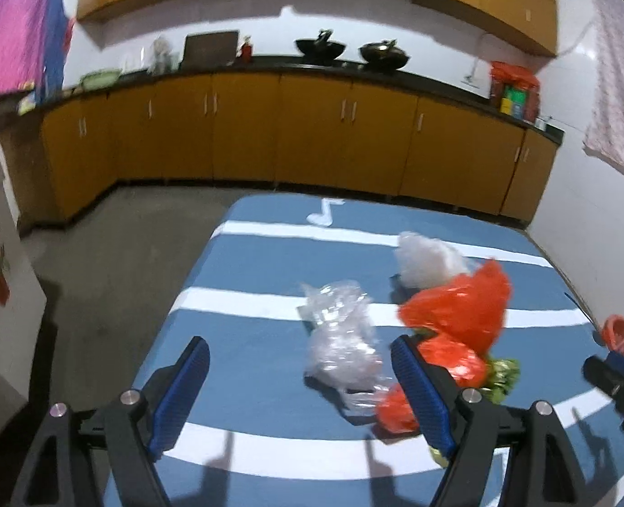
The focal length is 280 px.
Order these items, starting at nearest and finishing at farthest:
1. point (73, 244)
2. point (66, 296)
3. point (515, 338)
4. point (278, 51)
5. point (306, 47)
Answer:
point (515, 338)
point (66, 296)
point (73, 244)
point (306, 47)
point (278, 51)

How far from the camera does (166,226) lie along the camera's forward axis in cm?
126.6

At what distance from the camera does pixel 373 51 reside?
4.208ft

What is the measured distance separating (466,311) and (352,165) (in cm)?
146.9

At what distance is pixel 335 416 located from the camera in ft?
0.535

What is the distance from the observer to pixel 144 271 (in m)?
0.987

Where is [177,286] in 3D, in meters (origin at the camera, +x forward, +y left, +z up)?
(0.946, 0.501, -0.119)

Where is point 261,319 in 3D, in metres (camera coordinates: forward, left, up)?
(0.228, 0.042, -0.056)

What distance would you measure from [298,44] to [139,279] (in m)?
1.506

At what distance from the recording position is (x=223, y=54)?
1.505 metres

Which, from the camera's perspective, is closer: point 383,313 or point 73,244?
point 383,313

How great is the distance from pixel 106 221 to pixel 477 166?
2.232m

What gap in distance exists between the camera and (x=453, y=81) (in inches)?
63.19

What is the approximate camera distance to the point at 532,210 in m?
1.584

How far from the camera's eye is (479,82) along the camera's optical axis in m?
1.567

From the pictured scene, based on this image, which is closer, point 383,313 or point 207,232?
point 383,313

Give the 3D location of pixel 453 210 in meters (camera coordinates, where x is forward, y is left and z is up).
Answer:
(1.691, -0.949, 0.297)

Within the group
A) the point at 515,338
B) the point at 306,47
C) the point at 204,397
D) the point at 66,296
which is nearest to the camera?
the point at 204,397

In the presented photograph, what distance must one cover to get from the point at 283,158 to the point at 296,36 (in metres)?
0.968

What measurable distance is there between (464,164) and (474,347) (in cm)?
165.5

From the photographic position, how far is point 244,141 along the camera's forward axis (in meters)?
1.446

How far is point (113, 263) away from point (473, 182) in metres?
2.037

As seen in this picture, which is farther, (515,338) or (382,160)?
(382,160)
